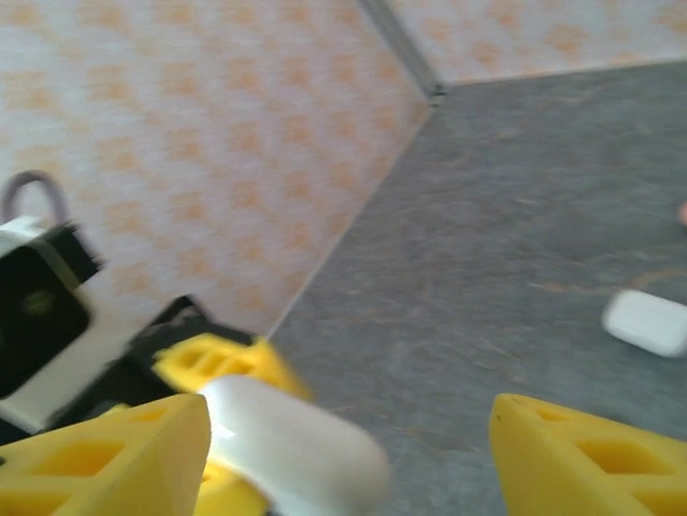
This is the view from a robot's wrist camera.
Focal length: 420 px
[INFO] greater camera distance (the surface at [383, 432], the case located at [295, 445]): surface at [383, 432]
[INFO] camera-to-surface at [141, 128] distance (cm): 60.9
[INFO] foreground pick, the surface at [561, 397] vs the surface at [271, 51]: surface at [561, 397]
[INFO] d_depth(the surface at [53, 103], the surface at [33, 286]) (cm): 40.8
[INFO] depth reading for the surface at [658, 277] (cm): 36.6
